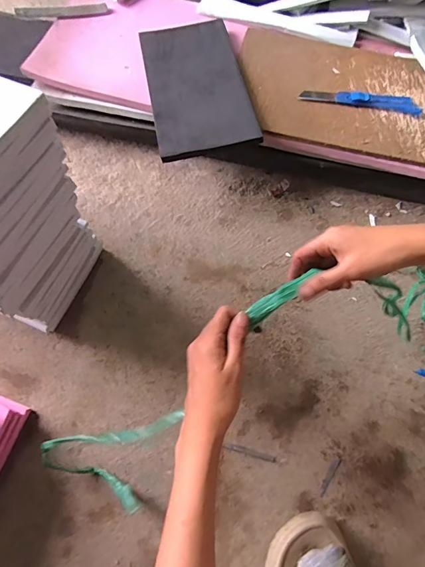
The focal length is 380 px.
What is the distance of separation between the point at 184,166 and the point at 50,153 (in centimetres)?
33.1

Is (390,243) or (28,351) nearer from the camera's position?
(390,243)

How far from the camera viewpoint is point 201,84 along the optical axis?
614 mm

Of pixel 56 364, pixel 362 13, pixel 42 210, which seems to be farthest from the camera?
pixel 362 13

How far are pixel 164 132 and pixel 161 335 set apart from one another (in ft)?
1.002

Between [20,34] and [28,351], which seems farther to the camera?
[20,34]

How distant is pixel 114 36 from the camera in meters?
0.677

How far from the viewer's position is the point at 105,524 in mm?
488

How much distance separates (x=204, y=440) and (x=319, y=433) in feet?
0.877

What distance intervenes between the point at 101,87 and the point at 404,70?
0.511 metres

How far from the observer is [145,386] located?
21.77 inches

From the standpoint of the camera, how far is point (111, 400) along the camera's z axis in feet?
1.789

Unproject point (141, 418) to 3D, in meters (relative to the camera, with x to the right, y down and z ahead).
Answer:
(-0.100, 0.190, 0.536)

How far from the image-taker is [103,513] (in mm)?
493

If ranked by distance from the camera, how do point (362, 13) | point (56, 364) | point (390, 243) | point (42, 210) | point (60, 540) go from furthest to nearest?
point (362, 13)
point (56, 364)
point (60, 540)
point (42, 210)
point (390, 243)

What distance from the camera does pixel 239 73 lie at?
62.3 cm

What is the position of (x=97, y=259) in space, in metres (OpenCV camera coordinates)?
(-0.183, -0.038, 0.607)

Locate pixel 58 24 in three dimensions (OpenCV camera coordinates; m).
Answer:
(-0.273, -0.460, 0.679)

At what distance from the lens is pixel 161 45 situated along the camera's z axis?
0.651 metres

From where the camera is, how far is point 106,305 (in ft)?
1.931

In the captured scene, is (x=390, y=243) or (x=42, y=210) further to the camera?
(x=42, y=210)

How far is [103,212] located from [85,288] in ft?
0.454

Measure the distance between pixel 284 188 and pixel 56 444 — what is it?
52.2cm
